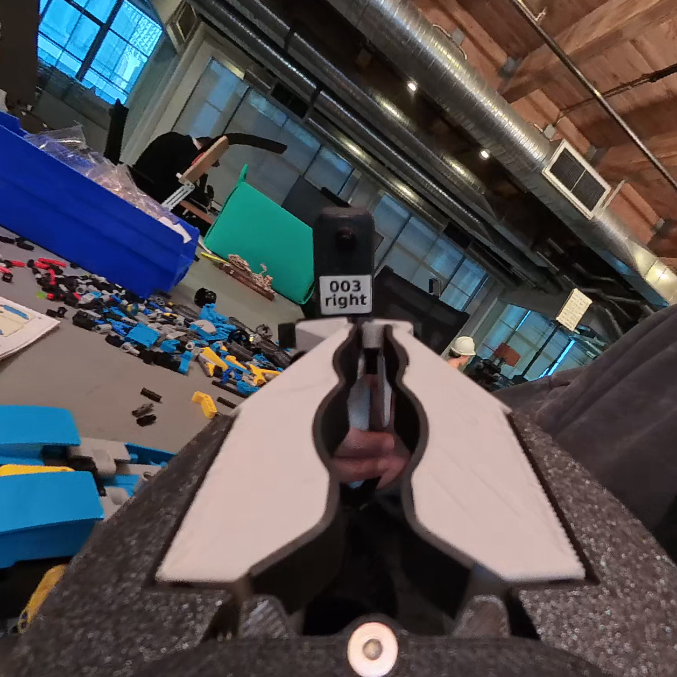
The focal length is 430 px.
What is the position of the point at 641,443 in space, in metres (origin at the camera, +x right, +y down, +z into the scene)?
(0.201, 0.071, 0.263)

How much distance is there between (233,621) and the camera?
6.0cm

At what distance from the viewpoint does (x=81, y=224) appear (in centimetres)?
56.6

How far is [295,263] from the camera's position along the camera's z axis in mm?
1609

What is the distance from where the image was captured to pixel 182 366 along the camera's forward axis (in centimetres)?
45.3

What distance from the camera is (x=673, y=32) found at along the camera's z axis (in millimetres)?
2847

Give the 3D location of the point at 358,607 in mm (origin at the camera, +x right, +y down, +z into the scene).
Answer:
(13, 168, 255)

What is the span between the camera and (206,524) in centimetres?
7.1

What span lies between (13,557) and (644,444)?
32.6 centimetres

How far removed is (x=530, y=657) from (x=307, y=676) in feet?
0.085

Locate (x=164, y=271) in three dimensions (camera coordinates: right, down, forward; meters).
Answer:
(-0.220, -0.081, 0.594)

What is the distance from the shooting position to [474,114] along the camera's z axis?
3.763 metres

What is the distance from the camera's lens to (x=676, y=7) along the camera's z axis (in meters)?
2.334

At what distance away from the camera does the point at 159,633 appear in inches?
2.21
